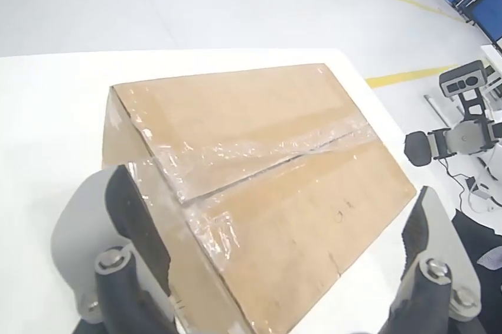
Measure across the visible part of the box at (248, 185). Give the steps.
True span ~ 23.7 cm
Opposite edges: (172, 78), (324, 292)
Span in pixels = sqrt((324 - 172)**2 + (292 - 78)**2) = 262 px
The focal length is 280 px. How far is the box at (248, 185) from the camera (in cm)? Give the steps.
Depth = focal length * true span / span in pixels = 280 * 23.7 / 262 = 25.3 cm
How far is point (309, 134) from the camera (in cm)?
32.4
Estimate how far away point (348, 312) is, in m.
0.44
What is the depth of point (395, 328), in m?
0.07
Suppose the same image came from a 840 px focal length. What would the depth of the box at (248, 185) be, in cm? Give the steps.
Depth = focal length * true span / span in pixels = 840 * 23.7 / 262 = 76.0 cm
